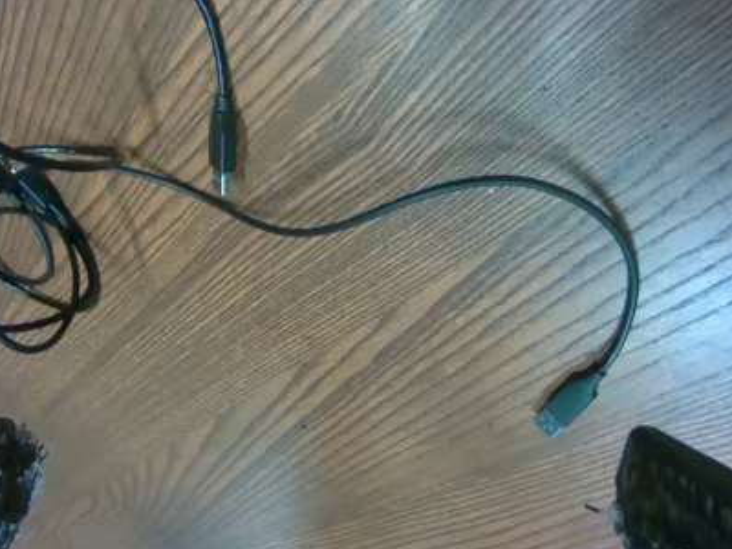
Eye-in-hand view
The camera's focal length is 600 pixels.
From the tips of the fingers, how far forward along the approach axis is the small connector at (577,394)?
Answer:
15.2 cm.
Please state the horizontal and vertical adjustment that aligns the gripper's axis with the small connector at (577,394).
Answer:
11.4 cm right, 11.2 cm down.
